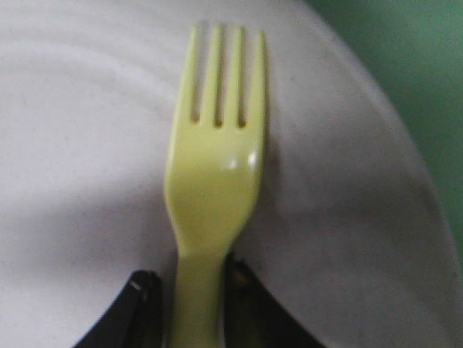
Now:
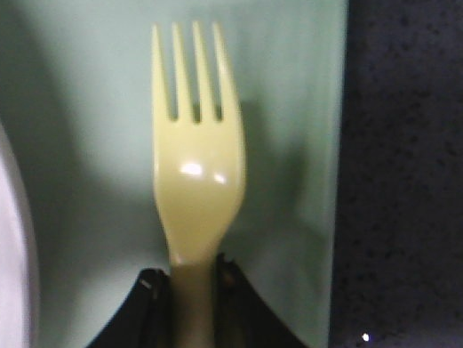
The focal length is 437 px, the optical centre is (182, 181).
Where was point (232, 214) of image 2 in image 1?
moved
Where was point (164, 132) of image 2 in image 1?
moved
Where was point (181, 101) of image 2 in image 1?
moved
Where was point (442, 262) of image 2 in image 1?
out of view
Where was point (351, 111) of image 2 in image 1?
out of view
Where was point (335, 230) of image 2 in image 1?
out of view
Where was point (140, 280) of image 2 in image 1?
on the gripper
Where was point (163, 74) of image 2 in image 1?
moved
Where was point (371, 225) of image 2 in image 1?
out of view
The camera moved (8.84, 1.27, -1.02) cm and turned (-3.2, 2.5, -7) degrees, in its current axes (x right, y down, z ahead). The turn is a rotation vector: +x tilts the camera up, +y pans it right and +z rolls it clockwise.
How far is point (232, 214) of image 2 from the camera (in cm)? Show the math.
In image 1: it moved, so can't triangulate
Depth by eye ≈ 10.6 cm
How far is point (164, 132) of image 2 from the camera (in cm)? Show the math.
In image 1: it moved, so can't triangulate
Depth by eye ≈ 11.1 cm
